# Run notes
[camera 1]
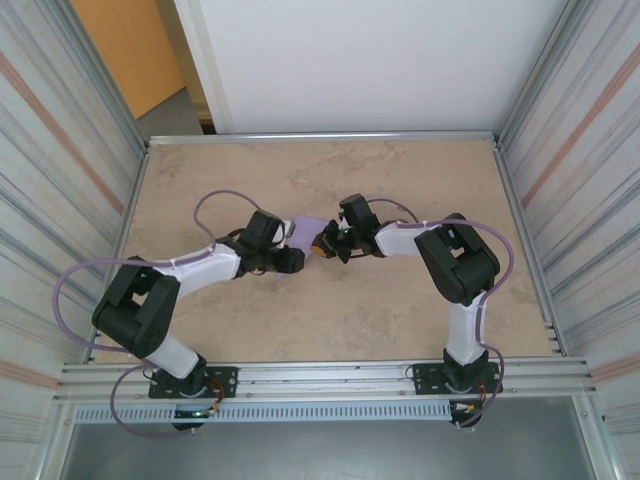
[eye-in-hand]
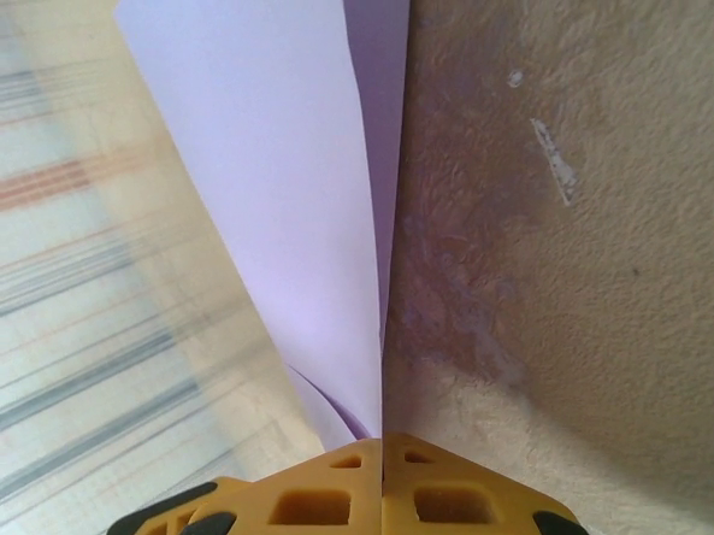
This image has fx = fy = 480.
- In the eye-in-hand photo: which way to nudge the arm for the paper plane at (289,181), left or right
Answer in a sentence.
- With respect to the fingers, the paper plane at (289,181) is located on the left.
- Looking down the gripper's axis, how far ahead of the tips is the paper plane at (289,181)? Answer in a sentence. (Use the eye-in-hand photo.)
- The remaining forward travel before the fingers are even with the paper plane at (289,181) is 46 mm.
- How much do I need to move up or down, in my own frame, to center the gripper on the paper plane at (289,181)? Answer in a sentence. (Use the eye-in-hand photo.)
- To line the gripper up with the paper plane at (289,181) in its own frame, it must move 43 mm up.
